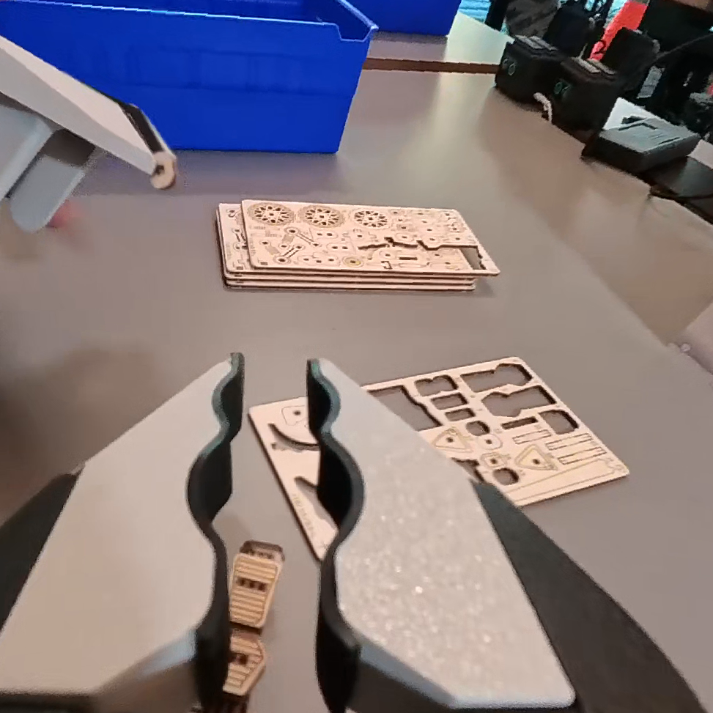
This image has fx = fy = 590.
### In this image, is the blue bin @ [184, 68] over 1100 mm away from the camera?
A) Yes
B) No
B

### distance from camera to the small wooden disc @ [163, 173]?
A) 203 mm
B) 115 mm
A

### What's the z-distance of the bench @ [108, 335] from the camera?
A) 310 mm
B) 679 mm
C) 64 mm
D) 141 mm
A

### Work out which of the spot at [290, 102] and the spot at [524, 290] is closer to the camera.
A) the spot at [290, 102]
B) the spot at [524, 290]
B

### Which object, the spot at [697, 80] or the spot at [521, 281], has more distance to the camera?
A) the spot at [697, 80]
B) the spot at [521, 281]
A

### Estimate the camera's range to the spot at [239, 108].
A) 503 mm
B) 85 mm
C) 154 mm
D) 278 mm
A

